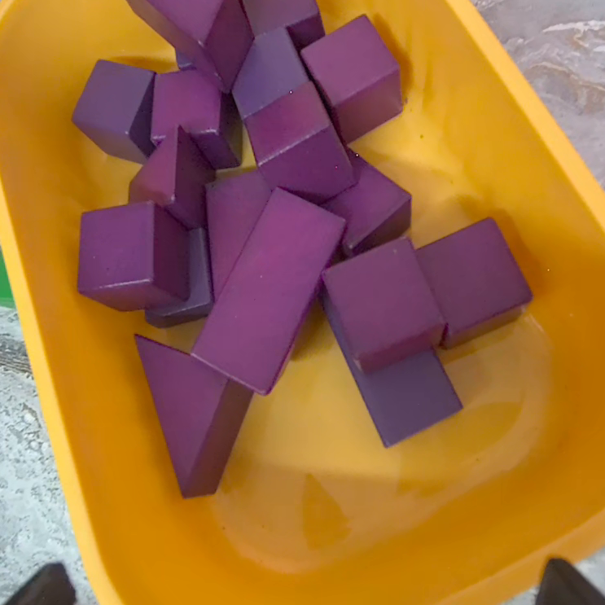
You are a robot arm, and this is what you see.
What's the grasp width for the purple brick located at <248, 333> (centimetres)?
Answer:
3.0 cm
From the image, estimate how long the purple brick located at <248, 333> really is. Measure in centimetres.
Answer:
6.5 cm
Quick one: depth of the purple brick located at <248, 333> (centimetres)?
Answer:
18.5 cm
